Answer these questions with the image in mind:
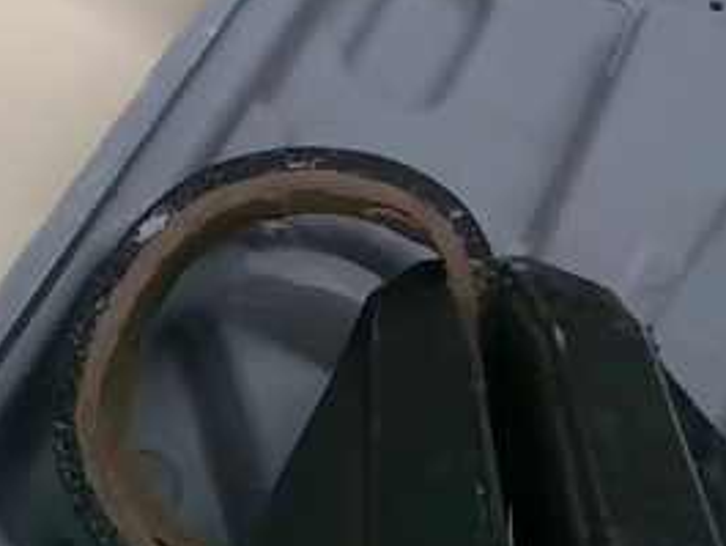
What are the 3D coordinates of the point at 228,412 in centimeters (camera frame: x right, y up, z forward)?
(-1.3, -1.3, 10.4)

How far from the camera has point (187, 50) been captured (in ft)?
0.35

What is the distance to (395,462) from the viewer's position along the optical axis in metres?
0.07

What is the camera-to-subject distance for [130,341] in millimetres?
95

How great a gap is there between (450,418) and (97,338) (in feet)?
0.12

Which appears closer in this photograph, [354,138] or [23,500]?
[23,500]

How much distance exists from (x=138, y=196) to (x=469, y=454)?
4.8 cm

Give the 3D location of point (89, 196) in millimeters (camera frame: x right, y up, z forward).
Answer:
(-25, 7, 98)

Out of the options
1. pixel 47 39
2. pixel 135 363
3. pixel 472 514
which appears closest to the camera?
pixel 472 514

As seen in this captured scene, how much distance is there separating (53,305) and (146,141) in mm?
18

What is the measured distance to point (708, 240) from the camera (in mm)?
124

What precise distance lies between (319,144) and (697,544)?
6.6 cm

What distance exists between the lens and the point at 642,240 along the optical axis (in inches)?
4.62

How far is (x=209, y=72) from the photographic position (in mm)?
109

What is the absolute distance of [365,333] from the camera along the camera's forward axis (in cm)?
8.3

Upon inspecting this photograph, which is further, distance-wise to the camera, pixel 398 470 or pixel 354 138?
pixel 354 138

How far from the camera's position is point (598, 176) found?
11.9cm

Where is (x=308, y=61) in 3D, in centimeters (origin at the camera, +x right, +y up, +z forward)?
(-0.6, 2.4, 12.0)

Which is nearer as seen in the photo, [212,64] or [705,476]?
[705,476]

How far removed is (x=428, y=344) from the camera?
0.08 metres

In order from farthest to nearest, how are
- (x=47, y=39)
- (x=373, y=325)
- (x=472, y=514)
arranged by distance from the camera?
(x=47, y=39) → (x=373, y=325) → (x=472, y=514)

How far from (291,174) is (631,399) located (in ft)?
0.13
